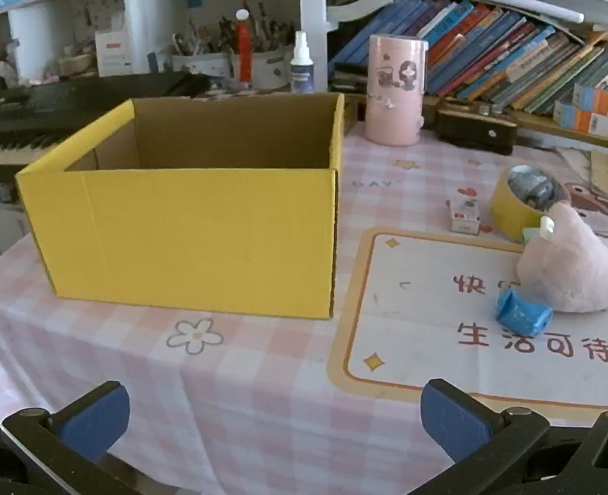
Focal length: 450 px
| foreground pick, the surface at (385, 105) vs the surface at (579, 247) | the surface at (579, 247) |
| extra depth of the surface at (479, 30) over the surface at (307, 360) | 410 millimetres |
| lens-to-yellow cardboard box near (190, 220) distance | 293 millimetres |
| Euclidean the surface at (385, 105)–the yellow cardboard box near (190, 220) | 435 millimetres |
